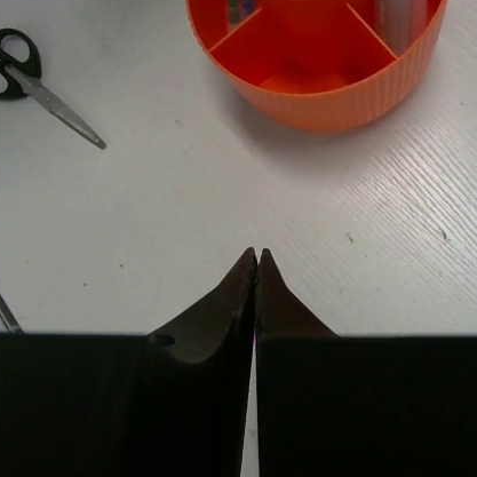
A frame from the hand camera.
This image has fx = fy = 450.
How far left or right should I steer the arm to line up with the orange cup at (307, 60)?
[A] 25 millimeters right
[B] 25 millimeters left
A

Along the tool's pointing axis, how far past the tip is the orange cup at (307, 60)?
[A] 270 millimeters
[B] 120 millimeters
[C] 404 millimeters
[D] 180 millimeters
D

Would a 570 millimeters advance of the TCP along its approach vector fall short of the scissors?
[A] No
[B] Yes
A

